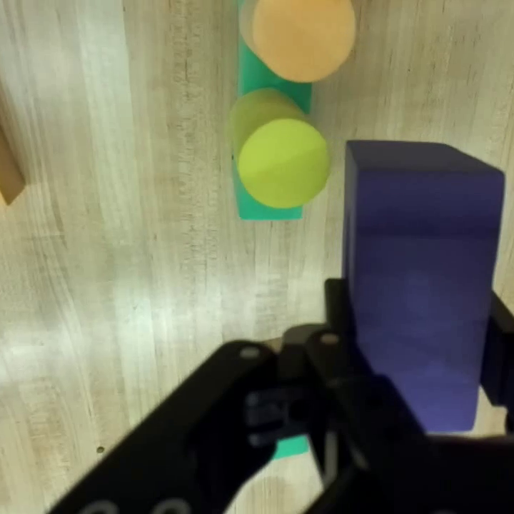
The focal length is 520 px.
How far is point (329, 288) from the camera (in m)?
0.158
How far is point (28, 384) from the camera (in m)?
0.414
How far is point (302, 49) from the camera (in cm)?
19.3
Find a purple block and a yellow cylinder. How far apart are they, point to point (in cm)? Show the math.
Purple block: pixel (423, 191), depth: about 13.6 cm
Yellow cylinder: pixel (277, 141), depth: about 20.9 cm
Difference across the image: about 5.2 cm
Depth difference = 20.9 - 13.6 = 7.3 cm
Straight-line distance = sqrt(difference across the image^2 + depth difference^2) = sqrt(5.2^2 + 7.3^2) = 9.0 cm
